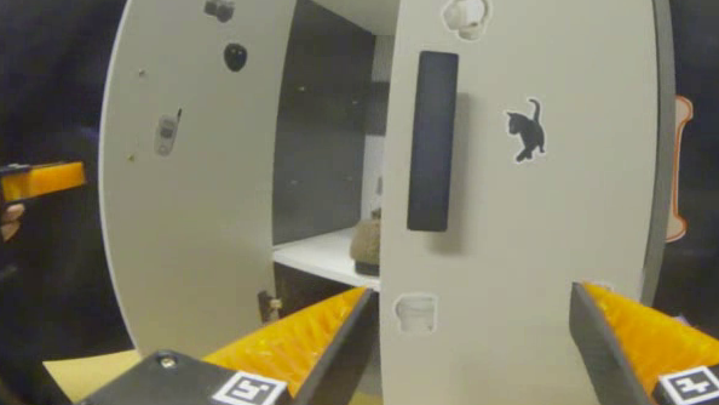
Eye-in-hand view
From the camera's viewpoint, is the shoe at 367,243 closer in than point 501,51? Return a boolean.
false

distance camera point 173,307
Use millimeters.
About 425 mm.

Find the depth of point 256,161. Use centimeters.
Approximately 52.6 cm.

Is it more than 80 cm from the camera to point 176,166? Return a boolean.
false

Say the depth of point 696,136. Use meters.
Maybe 0.493 m.

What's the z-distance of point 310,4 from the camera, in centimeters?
I'd estimate 54.7 cm.

